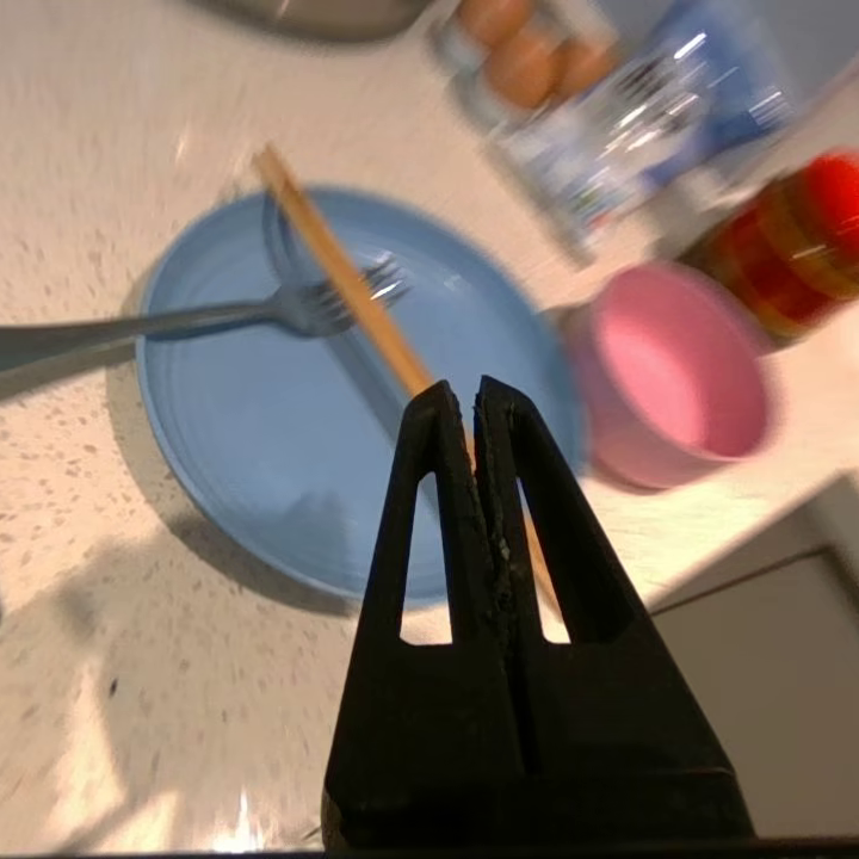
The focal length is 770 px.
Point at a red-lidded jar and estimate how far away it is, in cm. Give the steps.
Location: (808, 240)
Edges: (761, 188), (850, 302)
Span in pixels = sqrt((850 - 761)**2 + (302 - 188)**2) = 145 px
Real span ~ 8.1 cm
Distance = focal length * real span / span in pixels = 770 * 8.1 / 145 = 43.0 cm
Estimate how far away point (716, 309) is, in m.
0.415
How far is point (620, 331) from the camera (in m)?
0.428
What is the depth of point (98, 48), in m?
0.392
